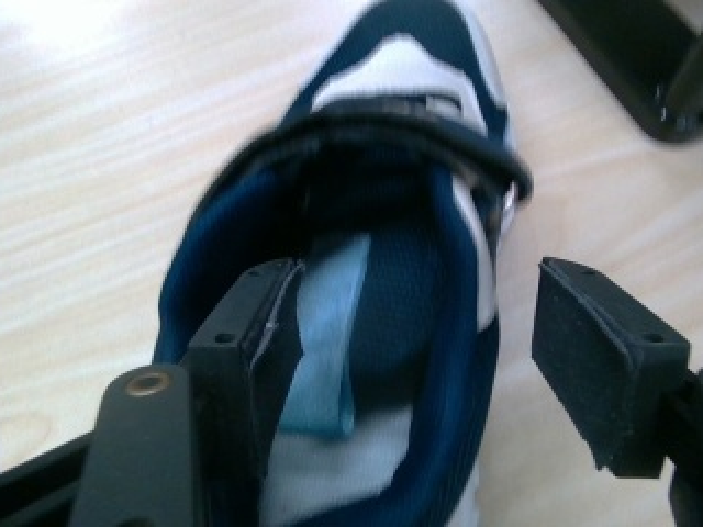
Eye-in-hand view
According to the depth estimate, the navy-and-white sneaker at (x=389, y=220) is 0.145 m from the camera.
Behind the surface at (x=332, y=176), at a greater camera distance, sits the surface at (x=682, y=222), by 0.039 m.
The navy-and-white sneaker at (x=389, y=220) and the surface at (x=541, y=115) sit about 0.102 m from each other.
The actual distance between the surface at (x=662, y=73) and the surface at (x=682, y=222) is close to 0.061 m.
